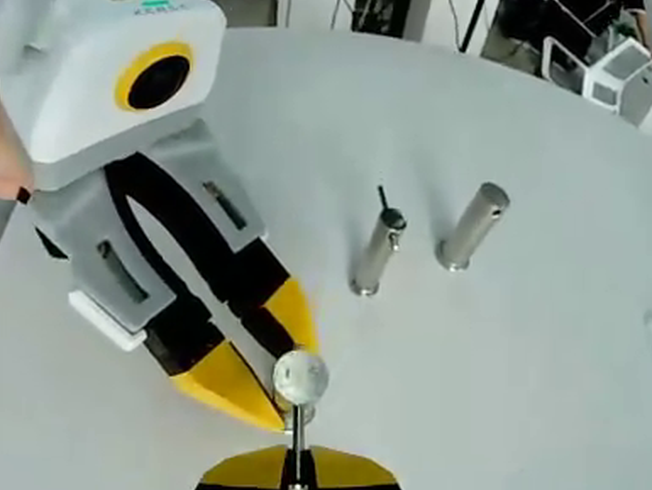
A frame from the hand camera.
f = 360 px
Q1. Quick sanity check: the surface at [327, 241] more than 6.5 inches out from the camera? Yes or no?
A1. yes

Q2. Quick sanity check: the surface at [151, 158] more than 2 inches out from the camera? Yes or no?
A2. yes

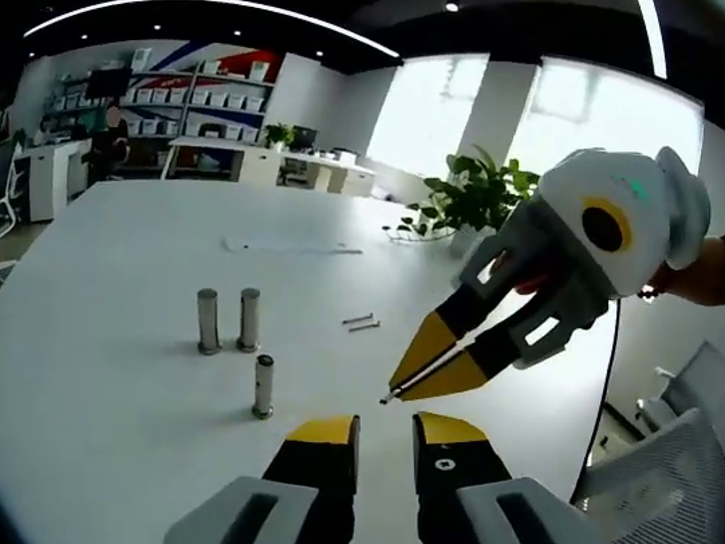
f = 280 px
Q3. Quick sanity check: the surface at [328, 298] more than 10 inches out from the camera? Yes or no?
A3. yes

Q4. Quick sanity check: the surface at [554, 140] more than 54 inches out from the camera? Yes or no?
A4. yes

